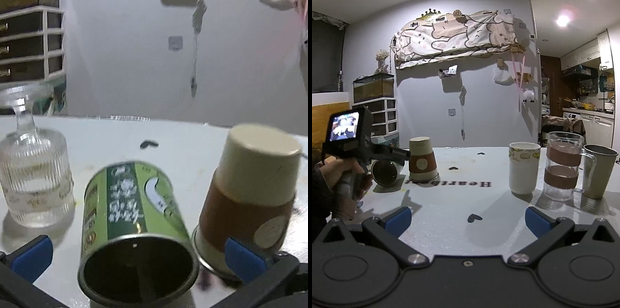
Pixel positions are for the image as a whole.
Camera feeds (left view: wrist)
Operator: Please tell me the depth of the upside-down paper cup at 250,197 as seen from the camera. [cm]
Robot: 16.5
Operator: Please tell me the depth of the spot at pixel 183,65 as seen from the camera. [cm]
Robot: 100.7
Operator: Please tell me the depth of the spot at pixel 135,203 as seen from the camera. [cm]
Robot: 15.3
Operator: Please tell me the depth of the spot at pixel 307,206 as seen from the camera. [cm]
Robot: 27.1
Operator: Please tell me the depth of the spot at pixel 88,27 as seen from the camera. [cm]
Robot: 97.5
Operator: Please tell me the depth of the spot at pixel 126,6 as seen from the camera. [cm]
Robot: 92.3
